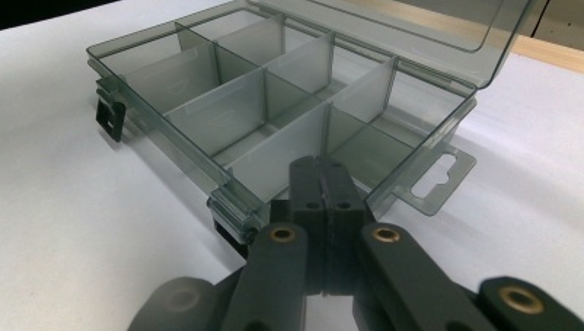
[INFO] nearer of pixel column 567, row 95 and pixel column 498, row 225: Pixel column 498, row 225
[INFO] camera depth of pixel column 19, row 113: 22 centimeters
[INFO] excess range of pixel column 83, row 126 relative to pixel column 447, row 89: 4 centimeters
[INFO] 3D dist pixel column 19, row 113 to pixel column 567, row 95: 39 centimeters
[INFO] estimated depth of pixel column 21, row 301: 13 centimeters
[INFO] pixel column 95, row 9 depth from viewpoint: 35 centimeters
